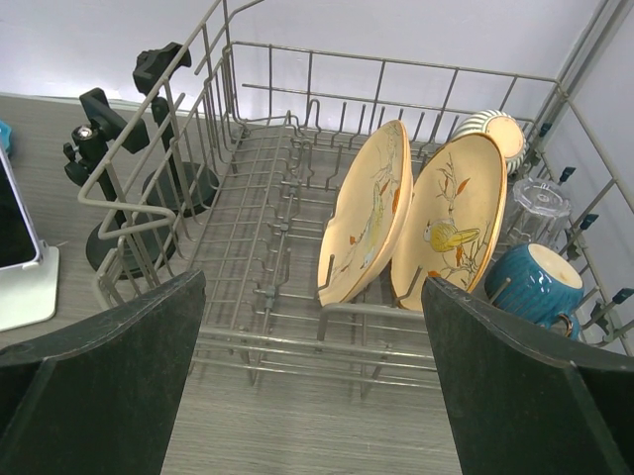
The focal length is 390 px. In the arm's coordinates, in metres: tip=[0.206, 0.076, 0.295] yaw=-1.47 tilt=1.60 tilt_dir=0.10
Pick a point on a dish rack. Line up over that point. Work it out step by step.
Dish rack: at (295, 341)
Going straight down, the gripper lands at: (299, 456)
Error right in the image: about -0.007 m
Error up in the image: about 0.043 m
Image right, in the arm's axes = (cos(yaw), sin(yaw)) = (cos(-1.47), sin(-1.47)) = (0.101, -0.995)
Image up, in the arm's axes = (-sin(yaw), cos(yaw)) = (0.995, 0.101)
Move = error right * image right + error up * image up = -0.007 * (0.101, -0.995) + 0.043 * (0.995, 0.101) = (0.042, 0.011) m
Target = tip + move = (0.206, 0.076) + (0.042, 0.011) = (0.248, 0.087) m
Distance to move = sqrt(0.042^2 + 0.011^2) = 0.043 m
Lined up already (within 0.02 m)? 0.043 >= 0.02, so no
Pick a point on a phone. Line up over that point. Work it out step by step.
Phone: at (21, 247)
Going straight down, the gripper lands at: (299, 456)
Error right in the image: about -0.303 m
Error up in the image: about 0.174 m
Image right, in the arm's axes = (cos(yaw), sin(yaw)) = (cos(-1.47), sin(-1.47)) = (0.101, -0.995)
Image up, in the arm's axes = (-sin(yaw), cos(yaw)) = (0.995, 0.101)
Move = error right * image right + error up * image up = -0.303 * (0.101, -0.995) + 0.174 * (0.995, 0.101) = (0.143, 0.319) m
Target = tip + move = (0.206, 0.076) + (0.143, 0.319) = (0.349, 0.395) m
Distance to move = sqrt(0.143^2 + 0.319^2) = 0.350 m
Lined up already (within 0.02 m)? 0.350 >= 0.02, so no
